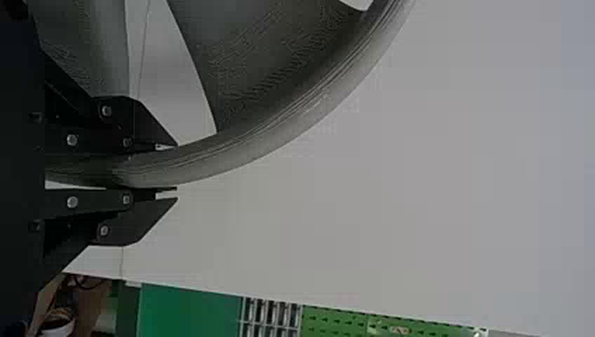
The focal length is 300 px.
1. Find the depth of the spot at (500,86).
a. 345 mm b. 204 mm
a. 345 mm
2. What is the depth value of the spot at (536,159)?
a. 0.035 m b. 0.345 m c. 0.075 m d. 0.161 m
b. 0.345 m
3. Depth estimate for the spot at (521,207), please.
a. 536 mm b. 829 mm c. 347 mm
c. 347 mm
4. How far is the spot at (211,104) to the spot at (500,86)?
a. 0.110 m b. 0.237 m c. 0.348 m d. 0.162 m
c. 0.348 m
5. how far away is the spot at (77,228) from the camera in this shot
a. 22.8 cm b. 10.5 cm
b. 10.5 cm
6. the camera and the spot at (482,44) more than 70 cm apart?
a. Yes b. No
b. No
